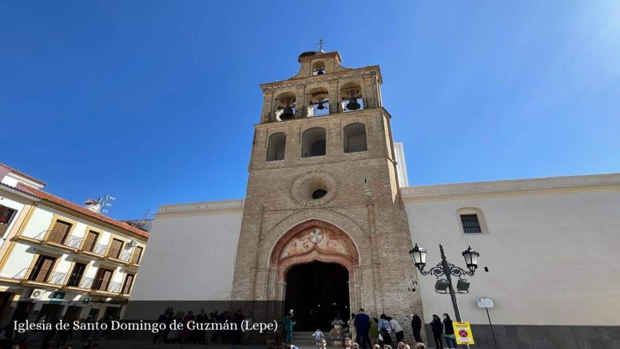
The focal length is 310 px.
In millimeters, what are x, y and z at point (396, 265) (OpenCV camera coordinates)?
(2881, 3002, 10406)

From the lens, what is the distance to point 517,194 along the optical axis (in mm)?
11555

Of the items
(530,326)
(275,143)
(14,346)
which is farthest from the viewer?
(275,143)

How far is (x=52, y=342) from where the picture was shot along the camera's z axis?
922cm

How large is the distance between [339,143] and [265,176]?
3.57 meters

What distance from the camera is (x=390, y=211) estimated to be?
448 inches

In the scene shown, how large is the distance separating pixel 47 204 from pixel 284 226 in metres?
12.8

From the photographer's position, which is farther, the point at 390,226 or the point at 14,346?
the point at 390,226

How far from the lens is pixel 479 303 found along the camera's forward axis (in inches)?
387

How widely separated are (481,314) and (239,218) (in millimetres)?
9495

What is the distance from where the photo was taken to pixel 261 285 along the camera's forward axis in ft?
36.9

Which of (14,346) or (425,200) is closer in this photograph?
(14,346)

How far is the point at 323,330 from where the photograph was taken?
1316 cm

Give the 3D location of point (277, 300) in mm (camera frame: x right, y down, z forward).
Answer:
(-1146, 4466, 11102)

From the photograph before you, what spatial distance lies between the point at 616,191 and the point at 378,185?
8.20 meters

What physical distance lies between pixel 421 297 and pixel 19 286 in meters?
17.4

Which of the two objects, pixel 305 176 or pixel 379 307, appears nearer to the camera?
pixel 379 307

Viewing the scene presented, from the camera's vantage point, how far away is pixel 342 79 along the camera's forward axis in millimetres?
16297

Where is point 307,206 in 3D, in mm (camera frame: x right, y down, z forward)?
(-107, 1251, 12352)

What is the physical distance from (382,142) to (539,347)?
27.7 ft

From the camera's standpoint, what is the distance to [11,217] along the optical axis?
14.5 metres

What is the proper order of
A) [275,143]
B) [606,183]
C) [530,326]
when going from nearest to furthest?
[530,326] → [606,183] → [275,143]

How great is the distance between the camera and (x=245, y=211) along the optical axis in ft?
42.8
